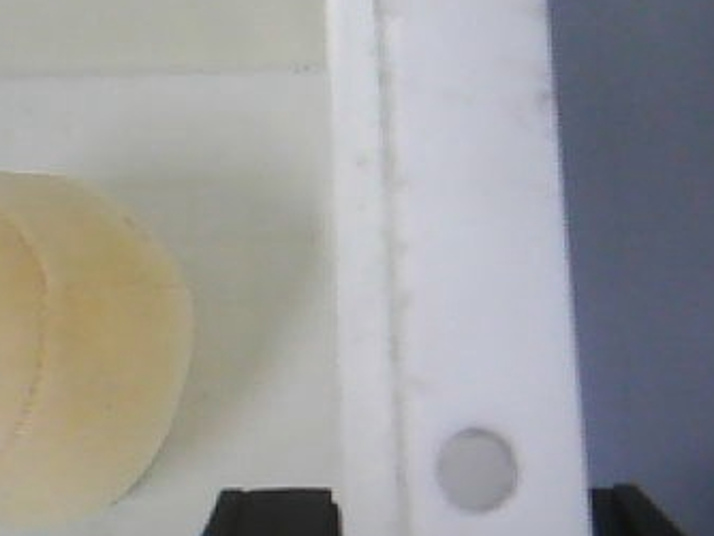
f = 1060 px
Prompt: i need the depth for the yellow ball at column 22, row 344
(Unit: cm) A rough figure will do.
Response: From where the picture was taken, the yellow ball at column 22, row 344 is about 26 cm away.

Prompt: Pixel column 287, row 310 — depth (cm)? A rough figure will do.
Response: The z-distance from the camera to pixel column 287, row 310 is 31 cm.

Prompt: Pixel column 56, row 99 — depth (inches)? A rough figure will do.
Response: Pixel column 56, row 99 lies at roughly 13 in from the camera.

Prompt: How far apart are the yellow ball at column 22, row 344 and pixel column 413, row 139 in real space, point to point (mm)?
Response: A straight line from the yellow ball at column 22, row 344 to pixel column 413, row 139 would be 189 mm long.

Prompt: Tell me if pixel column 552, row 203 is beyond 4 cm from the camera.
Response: Yep.

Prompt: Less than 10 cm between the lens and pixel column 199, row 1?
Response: Nope.

